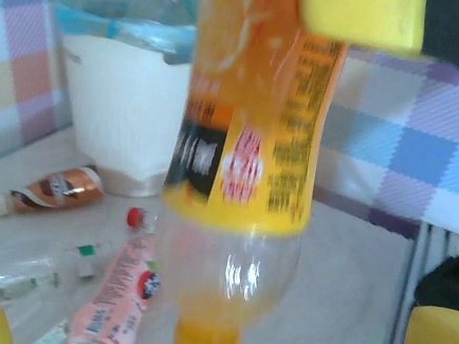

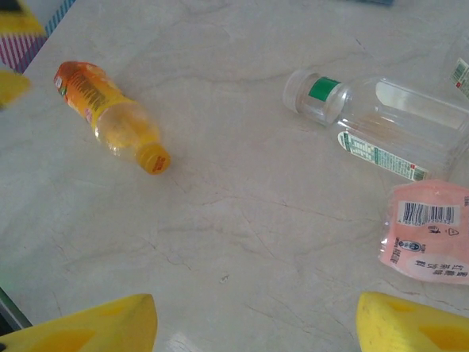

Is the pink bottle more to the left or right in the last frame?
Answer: right
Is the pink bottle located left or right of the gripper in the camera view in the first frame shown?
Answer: left
